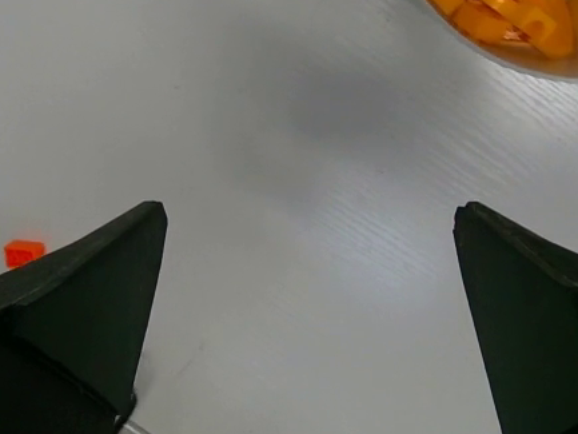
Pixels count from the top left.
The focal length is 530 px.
Operator: Tell me: left or right, which way does the small red plastic brick at column 19, row 251 have to move in this photo to be in line with the gripper?
Robot: right
Operator: Is a 20 cm forward movement of the gripper going to overshoot the small red plastic brick at column 19, row 251 with the fingertips? Reply YES or NO.
Robot: YES
